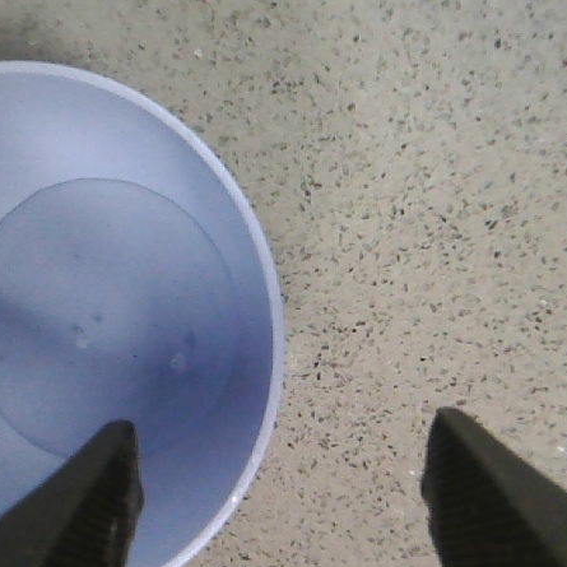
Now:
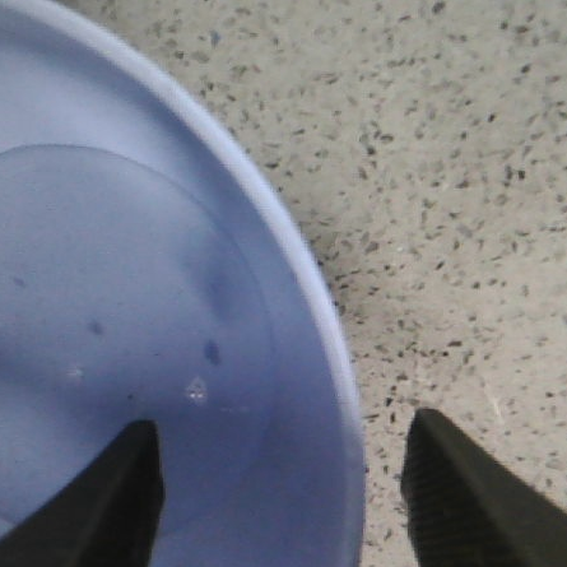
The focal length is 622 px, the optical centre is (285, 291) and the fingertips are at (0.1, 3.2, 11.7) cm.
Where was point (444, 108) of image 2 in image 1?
[353, 168]
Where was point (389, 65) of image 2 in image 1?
[319, 140]
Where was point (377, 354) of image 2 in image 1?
[309, 331]
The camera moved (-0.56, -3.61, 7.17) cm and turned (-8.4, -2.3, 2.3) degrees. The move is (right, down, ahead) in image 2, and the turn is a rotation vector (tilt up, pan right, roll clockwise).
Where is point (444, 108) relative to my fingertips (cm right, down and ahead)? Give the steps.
Same point in image 1: (353, 168)
Lens distortion: small
Without the rotation = (353, 168) rotated by (8.4, 2.3, -2.3) degrees = (375, 65)
Shift in x = 375 − 444 = -69 px
Pixels from centre = 375 − 285 = 90 px
Depth = (focal length × move right − pixels from centre × move ahead) / shift = (622 × (-0.56) − 90 × 7.17) / (-69) = (-348.32 − 645.3) / (-69) = -993.62 / (-69) = 14.4 cm
Right of the camera = (x − centre x) × depth / focal length = (444 − 285) × 14.4 / 622 = 3.7 cm
Down from the camera = (y − centre y) × depth / focal length = (108 − 291) × 14.4 / 622 = -4.2 cm
From the fingertips = (right, down, depth) − fingertips = (3.7, -4.2, 14.4) − (0.1, 3.2, 11.7) = (3.6, -7.4, 2.7) cm
Would closing now pinch that exact spot? no
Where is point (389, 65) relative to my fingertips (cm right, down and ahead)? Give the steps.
Same point in image 1: (319, 140)
Lens distortion: small
Without the rotation = (319, 140) rotated by (8.4, 2.3, -2.3) degrees = (338, 37)
Shift in x = 338 − 389 = -51 px
Pixels from centre = 338 − 285 = 53 px
Depth = (focal length × move right − pixels from centre × move ahead) / shift = (622 × (-0.56) − 53 × 7.17) / (-51) = (-348.32 − 380.01) / (-51) = -728.33 / (-51) = 14.3 cm
Right of the camera = (x − centre x) × depth / focal length = (389 − 285) × 14.3 / 622 = 2.4 cm
Down from the camera = (y − centre y) × depth / focal length = (65 − 291) × 14.3 / 622 = -5.2 cm
From the fingertips = (right, down, depth) − fingertips = (2.4, -5.2, 14.3) − (0.1, 3.2, 11.7) = (2.3, -8.4, 2.6) cm
Would closing now pinch that exact spot? no
